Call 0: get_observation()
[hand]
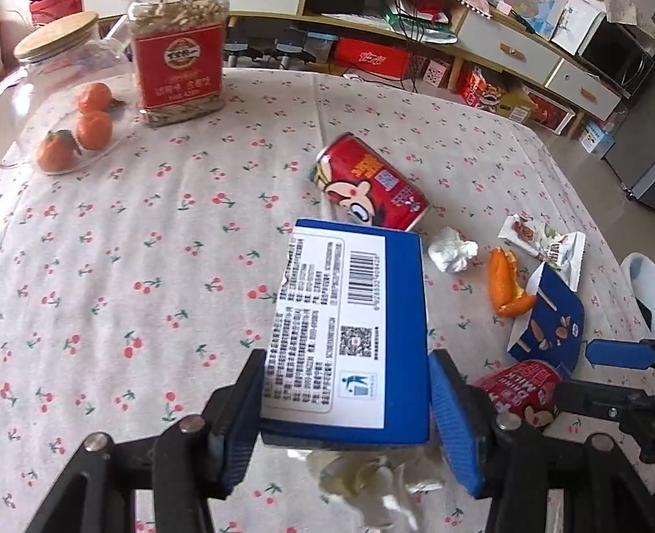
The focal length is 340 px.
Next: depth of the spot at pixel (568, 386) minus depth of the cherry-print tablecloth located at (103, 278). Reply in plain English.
-5.9 cm.
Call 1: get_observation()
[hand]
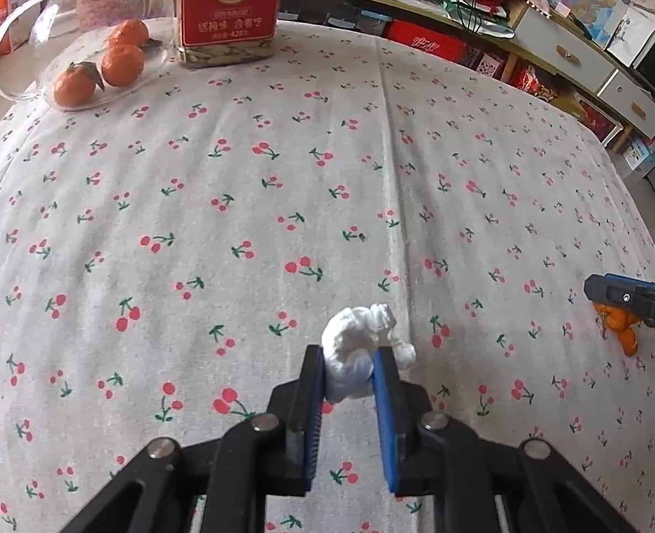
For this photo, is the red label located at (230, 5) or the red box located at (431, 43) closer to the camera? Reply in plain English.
The red label is nearer the lens.
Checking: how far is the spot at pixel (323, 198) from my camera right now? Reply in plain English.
It's roughly 19.3 cm from the lens.
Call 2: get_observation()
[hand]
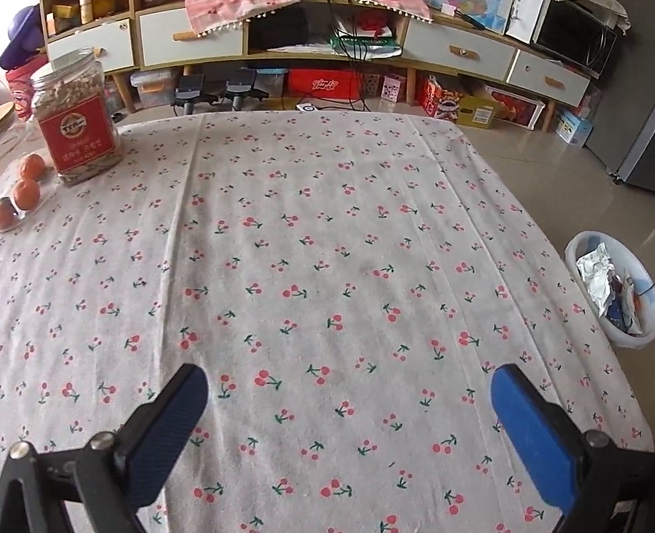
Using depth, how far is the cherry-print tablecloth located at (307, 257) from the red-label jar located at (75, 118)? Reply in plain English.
Close to 30.3 cm.
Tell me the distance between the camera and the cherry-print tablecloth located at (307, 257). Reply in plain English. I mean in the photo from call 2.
Somewhere near 28.9 cm.
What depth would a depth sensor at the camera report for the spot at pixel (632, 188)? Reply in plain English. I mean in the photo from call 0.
116.3 cm, roughly.
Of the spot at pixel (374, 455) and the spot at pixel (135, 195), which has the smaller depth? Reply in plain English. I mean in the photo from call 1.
That's the spot at pixel (374, 455).
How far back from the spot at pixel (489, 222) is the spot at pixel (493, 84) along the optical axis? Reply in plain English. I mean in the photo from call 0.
Around 75.4 cm deeper.
